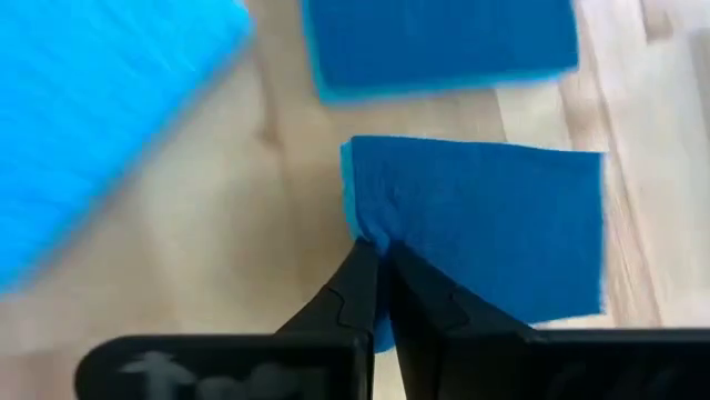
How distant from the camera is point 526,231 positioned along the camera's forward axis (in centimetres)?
13.7

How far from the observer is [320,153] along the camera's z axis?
0.13 metres

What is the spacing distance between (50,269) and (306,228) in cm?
7.9

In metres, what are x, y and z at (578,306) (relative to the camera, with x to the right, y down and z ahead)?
(0.092, 0.044, 0.146)

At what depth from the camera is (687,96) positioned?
0.18 meters

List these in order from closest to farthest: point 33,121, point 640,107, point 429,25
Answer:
1. point 33,121
2. point 429,25
3. point 640,107

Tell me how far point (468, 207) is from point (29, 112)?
0.452 feet

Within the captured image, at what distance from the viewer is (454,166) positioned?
12.6 centimetres

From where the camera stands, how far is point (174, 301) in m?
0.12

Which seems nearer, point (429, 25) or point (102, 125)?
point (102, 125)

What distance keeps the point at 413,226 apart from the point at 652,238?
5.23 inches

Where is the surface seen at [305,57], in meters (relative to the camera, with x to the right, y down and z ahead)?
(-0.017, -0.051, 0.130)

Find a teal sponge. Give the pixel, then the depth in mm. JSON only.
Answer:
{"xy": [477, 222], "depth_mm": 128}

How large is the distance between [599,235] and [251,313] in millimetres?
144

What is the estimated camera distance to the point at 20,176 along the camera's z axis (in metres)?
0.10

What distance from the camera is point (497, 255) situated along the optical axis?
0.429 ft

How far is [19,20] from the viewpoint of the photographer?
0.334 feet
